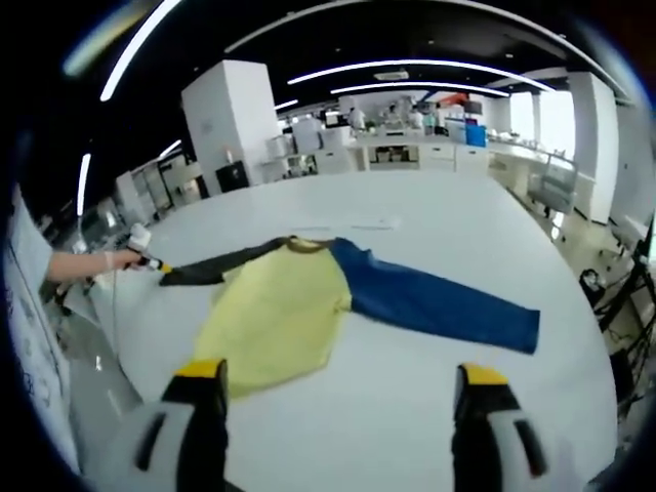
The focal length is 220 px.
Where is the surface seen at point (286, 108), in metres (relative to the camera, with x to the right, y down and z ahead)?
(-1.499, -4.537, 4.947)

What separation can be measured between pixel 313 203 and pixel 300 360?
1.942ft

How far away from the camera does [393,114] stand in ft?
14.86

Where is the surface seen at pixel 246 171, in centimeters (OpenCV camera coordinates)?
(-121.4, -122.6, 249.3)

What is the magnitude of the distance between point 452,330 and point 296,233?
45.7cm

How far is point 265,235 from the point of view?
608mm

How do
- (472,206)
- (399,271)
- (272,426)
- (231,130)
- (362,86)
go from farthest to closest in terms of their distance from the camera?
(362,86) → (231,130) → (472,206) → (399,271) → (272,426)

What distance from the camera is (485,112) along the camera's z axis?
3.01 m

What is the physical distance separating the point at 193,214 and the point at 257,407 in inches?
49.80

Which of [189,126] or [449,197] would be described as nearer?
[449,197]

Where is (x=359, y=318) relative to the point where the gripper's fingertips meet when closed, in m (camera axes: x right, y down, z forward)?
(0.020, 0.025, 0.182)

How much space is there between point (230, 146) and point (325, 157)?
1348 millimetres

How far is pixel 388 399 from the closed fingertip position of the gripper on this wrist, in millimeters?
136

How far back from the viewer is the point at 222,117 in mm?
2069

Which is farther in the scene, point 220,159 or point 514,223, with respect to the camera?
point 220,159

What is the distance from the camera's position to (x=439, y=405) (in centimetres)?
18.6

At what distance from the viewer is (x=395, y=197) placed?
67.7 centimetres

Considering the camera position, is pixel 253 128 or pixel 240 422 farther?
pixel 253 128

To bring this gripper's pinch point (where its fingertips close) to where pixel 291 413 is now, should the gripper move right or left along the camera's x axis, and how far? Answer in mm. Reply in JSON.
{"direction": "left", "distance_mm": 68}

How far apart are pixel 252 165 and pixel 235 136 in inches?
19.26

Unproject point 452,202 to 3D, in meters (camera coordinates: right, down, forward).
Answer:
(0.358, -0.193, 0.589)

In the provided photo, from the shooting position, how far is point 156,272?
1.934 ft

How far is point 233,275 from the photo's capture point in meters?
0.46

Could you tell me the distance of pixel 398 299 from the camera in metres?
0.33

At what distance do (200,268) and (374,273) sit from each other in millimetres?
481

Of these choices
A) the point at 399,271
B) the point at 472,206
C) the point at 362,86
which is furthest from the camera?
the point at 362,86

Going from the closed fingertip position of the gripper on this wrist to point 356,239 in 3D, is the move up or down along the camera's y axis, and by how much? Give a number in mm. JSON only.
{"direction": "up", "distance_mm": 113}
